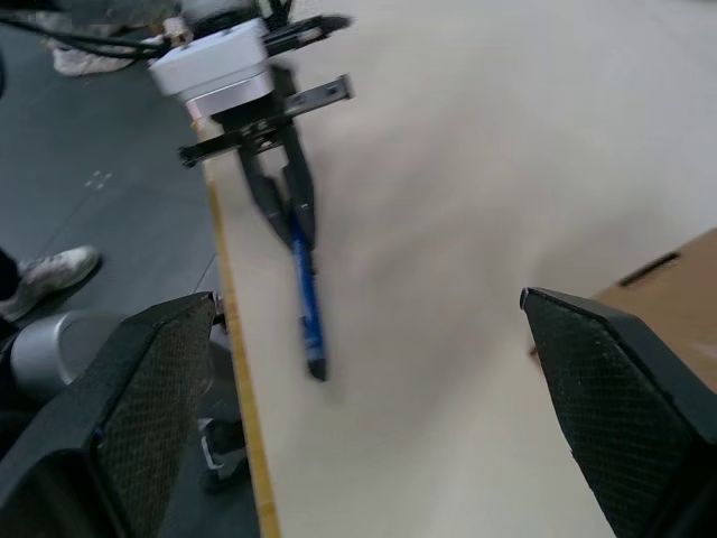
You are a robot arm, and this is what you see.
Which of the spot at pixel (440, 322) and the spot at pixel (566, 427) is at the greater distance from the camera? Answer: the spot at pixel (440, 322)
how far is the spot at pixel (444, 246) from the spot at pixel (175, 17) in real life Answer: about 200 mm
In this picture, how far from the camera is the spot at pixel (360, 326)? Answer: about 239 mm
Tell me how far into the scene the spot at pixel (440, 344) sits, measured from the camera. Answer: about 232 mm
Estimate the distance between the camera and the spot at pixel (175, 17). Answer: about 244 mm
I want to know how far the spot at pixel (267, 117) is from the camera. Answer: about 234 mm
Tell me the distance between the camera and the spot at pixel (444, 246). Answer: about 263 mm
Please determine how far apart the spot at pixel (440, 322) and the spot at pixel (566, 427) are. Answer: about 153 mm
